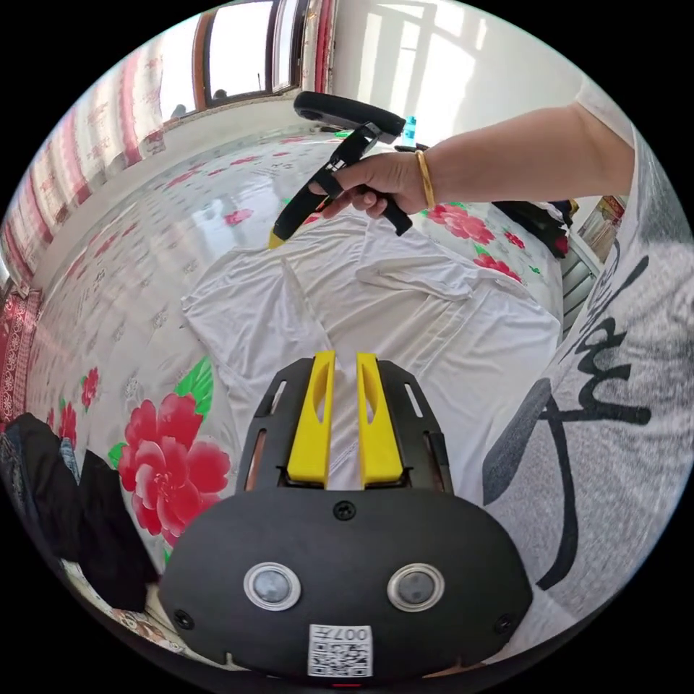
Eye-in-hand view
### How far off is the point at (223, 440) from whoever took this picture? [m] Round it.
The camera is separated from the point at (223, 440) by 0.17 m.

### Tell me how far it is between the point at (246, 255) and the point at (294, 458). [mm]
From the point at (246, 255) to the point at (294, 458) it is 328 mm.

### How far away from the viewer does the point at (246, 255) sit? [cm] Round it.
The point at (246, 255) has a depth from the camera of 28 cm.

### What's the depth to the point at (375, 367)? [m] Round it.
The distance from the camera to the point at (375, 367) is 0.11 m.

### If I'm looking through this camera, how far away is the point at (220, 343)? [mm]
The estimated depth of the point at (220, 343) from the camera is 214 mm.

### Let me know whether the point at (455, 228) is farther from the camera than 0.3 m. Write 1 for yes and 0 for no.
1

